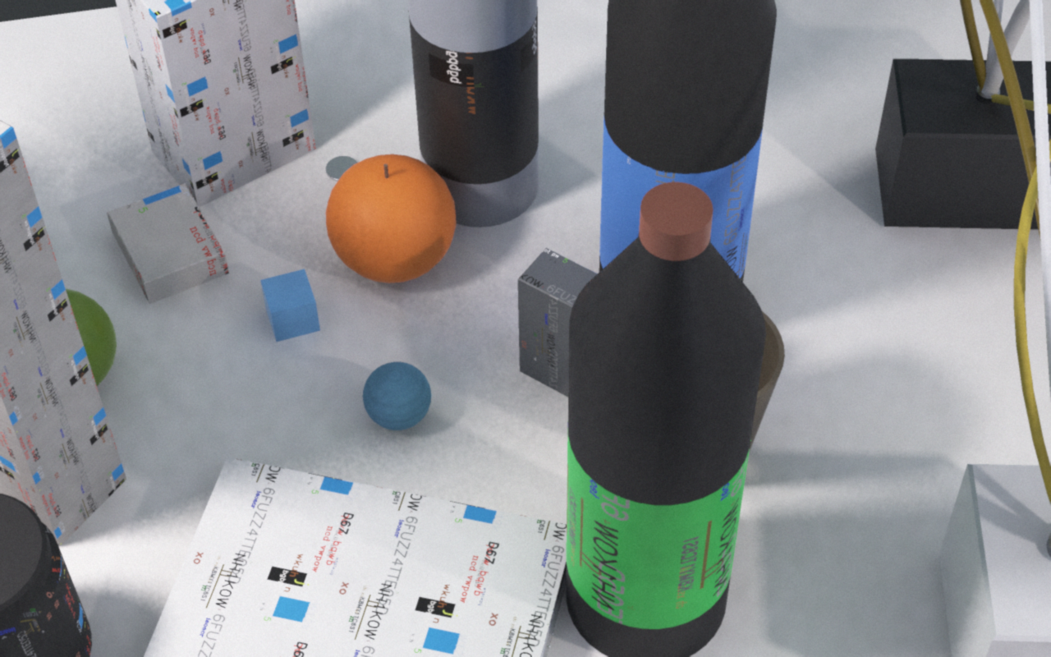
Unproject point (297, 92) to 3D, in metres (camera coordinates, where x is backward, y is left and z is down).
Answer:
(-1.165, 0.146, -0.151)

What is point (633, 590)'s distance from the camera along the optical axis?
0.91 meters

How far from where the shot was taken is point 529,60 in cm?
108.0

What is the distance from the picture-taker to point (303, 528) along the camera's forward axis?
99.6cm

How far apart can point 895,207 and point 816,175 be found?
0.219 feet

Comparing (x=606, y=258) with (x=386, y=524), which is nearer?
(x=386, y=524)

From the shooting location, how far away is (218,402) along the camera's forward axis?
1082mm

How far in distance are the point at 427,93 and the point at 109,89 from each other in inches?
10.90

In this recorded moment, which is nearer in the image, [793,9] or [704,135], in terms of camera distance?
[704,135]

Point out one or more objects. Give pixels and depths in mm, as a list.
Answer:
- coin [339,167]: 1199 mm
- ball [396,396]: 1038 mm

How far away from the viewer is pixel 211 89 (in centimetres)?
111.7

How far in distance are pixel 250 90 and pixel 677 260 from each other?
0.46 m

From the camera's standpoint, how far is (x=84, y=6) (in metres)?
2.28

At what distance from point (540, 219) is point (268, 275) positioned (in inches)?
6.96

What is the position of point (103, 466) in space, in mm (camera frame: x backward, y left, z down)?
(-1020, 236, 77)

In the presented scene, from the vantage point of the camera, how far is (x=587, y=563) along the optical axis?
0.92 m

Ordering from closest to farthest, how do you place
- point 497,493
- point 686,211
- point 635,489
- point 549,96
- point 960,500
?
point 686,211, point 635,489, point 960,500, point 497,493, point 549,96

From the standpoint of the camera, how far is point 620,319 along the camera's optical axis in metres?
0.78
